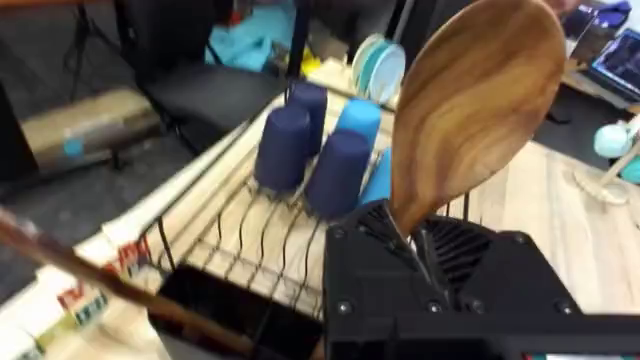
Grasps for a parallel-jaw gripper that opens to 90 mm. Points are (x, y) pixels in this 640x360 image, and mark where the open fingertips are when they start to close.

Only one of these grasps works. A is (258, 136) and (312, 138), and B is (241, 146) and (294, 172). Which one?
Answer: A

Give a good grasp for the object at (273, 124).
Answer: [[255, 132], [316, 143]]

